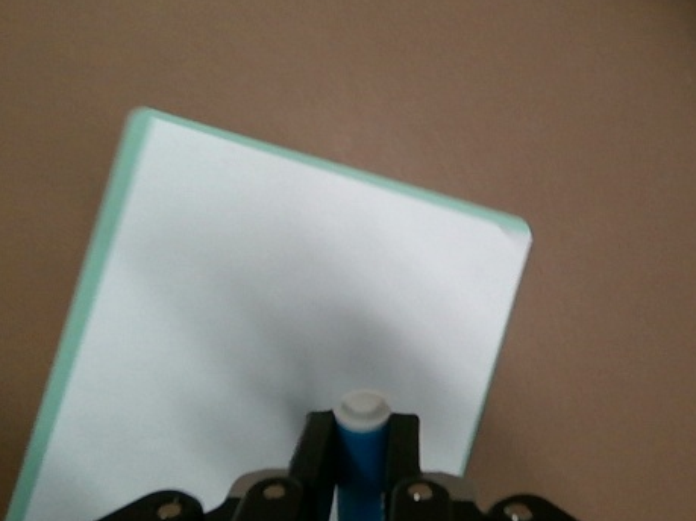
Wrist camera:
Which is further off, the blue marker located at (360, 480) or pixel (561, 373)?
pixel (561, 373)
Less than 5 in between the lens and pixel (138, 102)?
No
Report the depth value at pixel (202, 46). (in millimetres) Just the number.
316
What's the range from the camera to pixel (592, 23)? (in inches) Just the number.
12.1
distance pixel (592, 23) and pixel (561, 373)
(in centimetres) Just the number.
19.4
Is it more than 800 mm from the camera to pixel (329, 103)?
No
